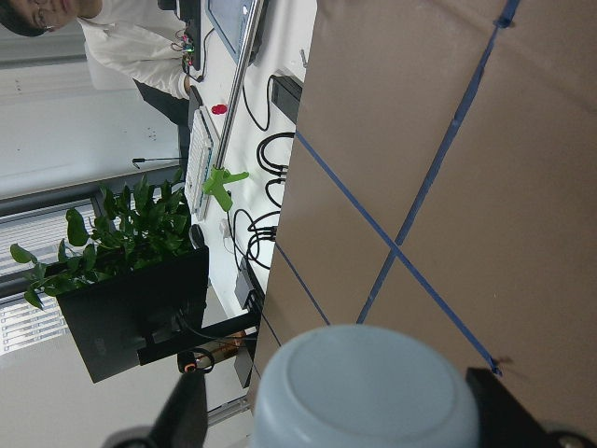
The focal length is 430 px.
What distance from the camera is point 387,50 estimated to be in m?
0.427

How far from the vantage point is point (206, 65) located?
108.4 centimetres

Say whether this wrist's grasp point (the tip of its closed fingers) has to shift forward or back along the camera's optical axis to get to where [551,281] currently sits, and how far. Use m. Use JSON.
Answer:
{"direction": "forward", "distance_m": 0.177}

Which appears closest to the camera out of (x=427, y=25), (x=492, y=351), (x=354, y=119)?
(x=427, y=25)

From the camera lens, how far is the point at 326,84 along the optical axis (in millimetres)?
529

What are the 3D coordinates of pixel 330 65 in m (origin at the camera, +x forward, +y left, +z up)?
(0.512, -0.036, 0.187)

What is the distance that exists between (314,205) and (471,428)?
0.535 meters

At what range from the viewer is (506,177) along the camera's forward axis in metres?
0.348

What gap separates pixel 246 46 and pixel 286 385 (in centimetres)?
72.7

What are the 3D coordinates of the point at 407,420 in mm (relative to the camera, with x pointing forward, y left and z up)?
(98, -24, -44)

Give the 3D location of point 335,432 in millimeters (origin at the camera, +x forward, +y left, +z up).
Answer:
(96, -8, -46)

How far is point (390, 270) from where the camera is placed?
514 millimetres

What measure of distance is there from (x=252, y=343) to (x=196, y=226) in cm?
55.8

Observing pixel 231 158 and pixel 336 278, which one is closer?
pixel 336 278

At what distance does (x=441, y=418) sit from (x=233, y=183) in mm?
1065

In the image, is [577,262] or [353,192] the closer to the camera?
[577,262]

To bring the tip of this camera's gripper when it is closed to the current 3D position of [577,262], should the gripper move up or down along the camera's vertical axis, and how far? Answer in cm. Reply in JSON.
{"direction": "up", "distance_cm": 2.9}

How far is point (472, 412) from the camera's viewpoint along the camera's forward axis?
107 millimetres

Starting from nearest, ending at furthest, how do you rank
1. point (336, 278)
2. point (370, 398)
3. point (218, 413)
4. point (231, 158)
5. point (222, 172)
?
point (370, 398)
point (336, 278)
point (222, 172)
point (231, 158)
point (218, 413)

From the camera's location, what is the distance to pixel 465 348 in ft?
1.439

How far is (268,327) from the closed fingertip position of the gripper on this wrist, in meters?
0.811

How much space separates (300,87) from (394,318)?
0.407 meters

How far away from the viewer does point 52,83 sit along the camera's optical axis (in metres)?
3.133

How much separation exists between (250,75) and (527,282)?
691 mm

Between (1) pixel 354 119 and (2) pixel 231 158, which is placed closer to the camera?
(1) pixel 354 119

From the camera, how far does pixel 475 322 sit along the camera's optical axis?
0.417m

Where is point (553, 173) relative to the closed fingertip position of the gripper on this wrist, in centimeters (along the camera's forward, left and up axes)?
(15.3, -17.2, 9.5)
